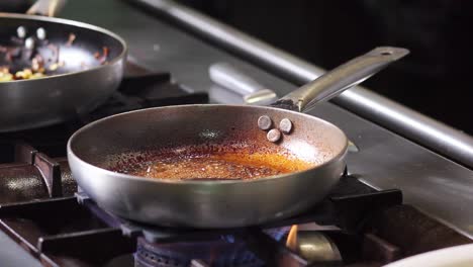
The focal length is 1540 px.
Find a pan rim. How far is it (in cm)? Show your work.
Position in the image: (196, 181)
Edge pixels: (67, 151), (346, 149)
Size in the image = √((346 − 67)² + (151 − 149)²) = 279 px
Real size ≈ 25.2 cm
Distance from the camera = focal length × real size / size in the image = 1540 × 25.2 / 279 = 139.1 cm
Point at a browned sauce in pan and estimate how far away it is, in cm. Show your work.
Position in the image: (213, 167)
Edge pixels: (114, 169), (312, 165)
Size in the image = √((312 − 114)² + (169 − 165)²) = 198 px
Real size ≈ 19.2 cm
Distance from the camera = focal length × real size / size in the image = 1540 × 19.2 / 198 = 149.3 cm
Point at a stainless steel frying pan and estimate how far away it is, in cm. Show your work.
Position in the image: (219, 132)
Edge pixels: (80, 184), (404, 54)
Size in the image = √((404 − 80)² + (184 − 54)²) = 349 px
Real size ≈ 32.9 cm
Distance from the camera = focal length × real size / size in the image = 1540 × 32.9 / 349 = 145.2 cm
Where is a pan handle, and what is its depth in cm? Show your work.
Position in the image: (341, 79)
Edge pixels: (272, 105), (405, 49)
Size in the image = √((405 − 272)² + (105 − 49)²) = 144 px
Real size ≈ 14.9 cm
Distance from the camera = focal length × real size / size in the image = 1540 × 14.9 / 144 = 159.3 cm
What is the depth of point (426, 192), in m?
1.520
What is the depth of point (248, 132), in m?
1.528
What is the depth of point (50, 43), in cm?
186.5
